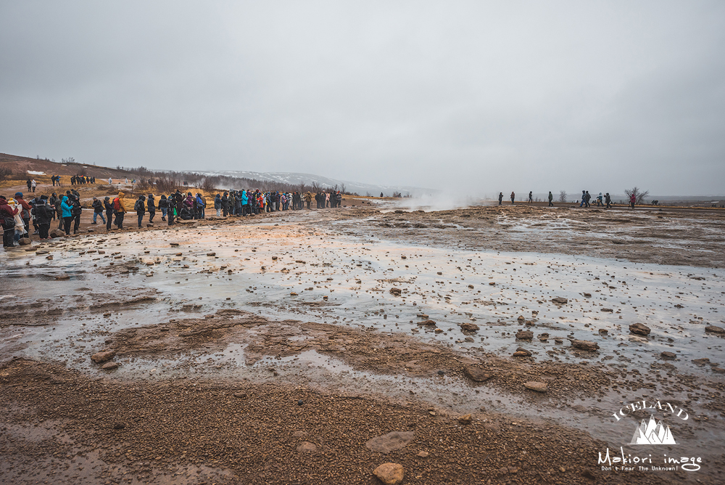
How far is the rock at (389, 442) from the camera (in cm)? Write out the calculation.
Endpoints: (367, 447), (414, 432)
Physical span ≈ 39.9 cm
Span in the image = √((414 − 367)² + (447 − 432)²) = 49 px
Focal length ≈ 340 px
Depth = focal length × physical span ÷ span in the image = 340 × 39.9 ÷ 49 = 276.9 cm
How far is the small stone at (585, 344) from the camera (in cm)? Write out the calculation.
Endpoints: (571, 343), (599, 347)
Physical span ≈ 38.3 cm
Span in the image = √((599 − 571)² + (347 − 343)²) = 28 px
Depth = focal length × physical span ÷ span in the image = 340 × 38.3 ÷ 28 = 465.1 cm
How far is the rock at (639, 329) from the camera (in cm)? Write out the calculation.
Endpoints: (629, 326), (650, 331)
Physical span ≈ 32.6 cm
Span in the image = √((650 − 629)² + (331 − 326)²) = 22 px
Depth = focal length × physical span ÷ span in the image = 340 × 32.6 ÷ 22 = 503.8 cm
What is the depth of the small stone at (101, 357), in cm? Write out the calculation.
Endpoints: (92, 361), (115, 351)
Physical span ≈ 30.1 cm
Span in the image = √((115 − 92)² + (361 − 351)²) = 25 px
Depth = focal length × physical span ÷ span in the image = 340 × 30.1 ÷ 25 = 409.4 cm
